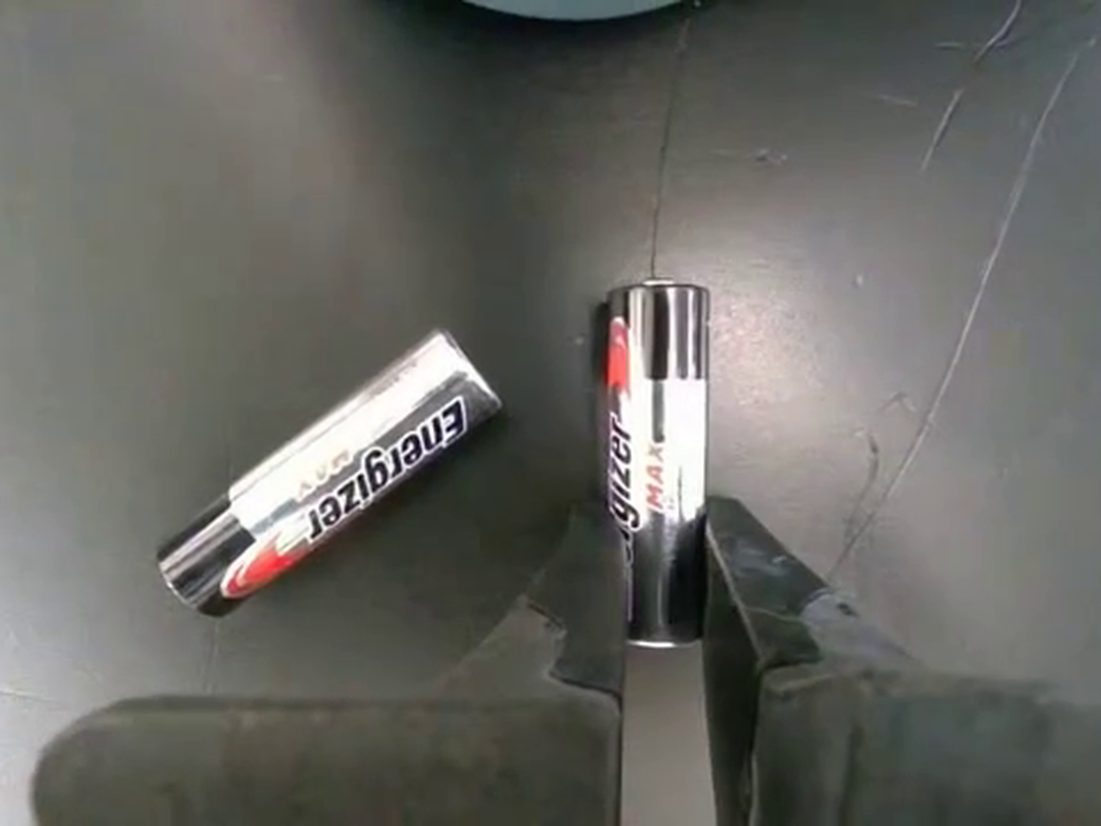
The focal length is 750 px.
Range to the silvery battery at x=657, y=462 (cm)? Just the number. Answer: 9.8
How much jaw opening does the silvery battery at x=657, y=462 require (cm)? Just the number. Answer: 1.3
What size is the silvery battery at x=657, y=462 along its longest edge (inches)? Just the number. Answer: 1.8
